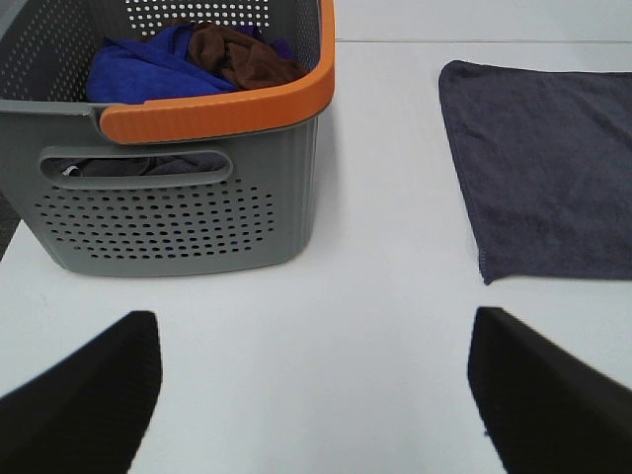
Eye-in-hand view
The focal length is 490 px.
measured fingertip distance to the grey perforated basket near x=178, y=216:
26.3 cm.
